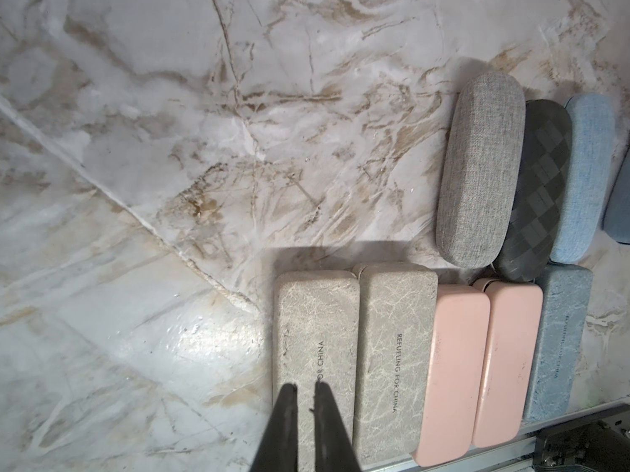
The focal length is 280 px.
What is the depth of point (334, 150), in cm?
22.9
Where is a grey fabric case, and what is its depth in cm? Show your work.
Pixel: (484, 146)
Edge pixels: (444, 163), (516, 175)
Size in the image = sqrt((516 - 444)**2 + (175 - 163)**2) = 73 px
Actual size ~ 6.0 cm
Distance from the camera = focal length * actual size / size in the image = 280 * 6.0 / 73 = 23.0 cm
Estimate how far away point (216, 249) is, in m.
0.211
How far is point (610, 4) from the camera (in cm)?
30.2
